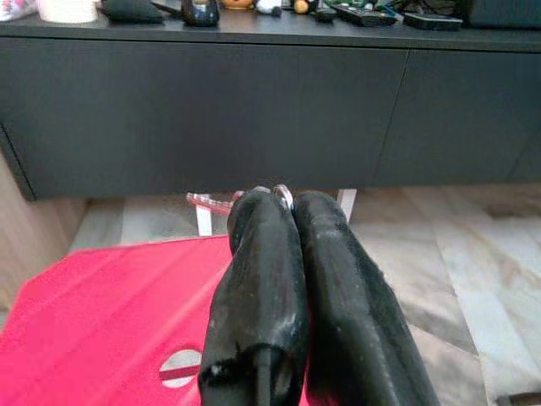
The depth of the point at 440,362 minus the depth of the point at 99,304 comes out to 445 millimeters.
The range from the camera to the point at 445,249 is 973 millimeters.
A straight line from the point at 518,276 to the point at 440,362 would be 396 millimeters long.
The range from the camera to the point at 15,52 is 550 millimeters.
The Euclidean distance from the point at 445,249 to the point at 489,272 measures 120 millimeters.
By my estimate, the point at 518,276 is 910 millimeters from the camera.
